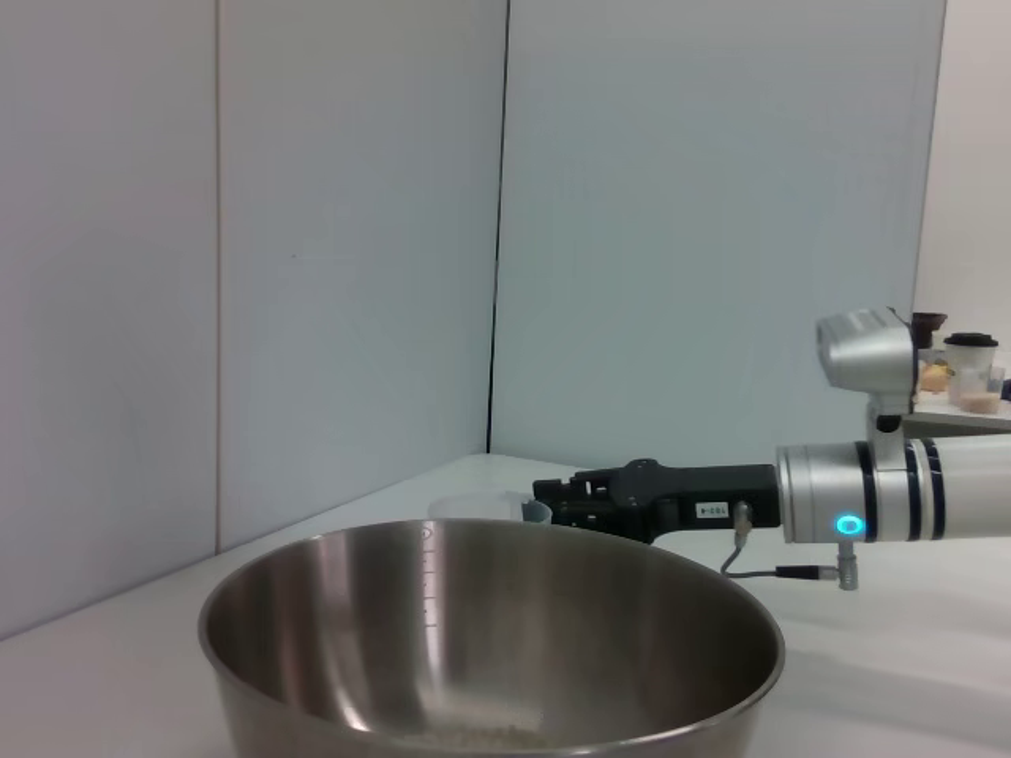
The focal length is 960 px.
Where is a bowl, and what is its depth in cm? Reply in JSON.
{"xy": [492, 634], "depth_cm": 48.1}
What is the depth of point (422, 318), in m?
0.903
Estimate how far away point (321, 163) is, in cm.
74.3
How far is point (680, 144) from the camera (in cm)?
94.6
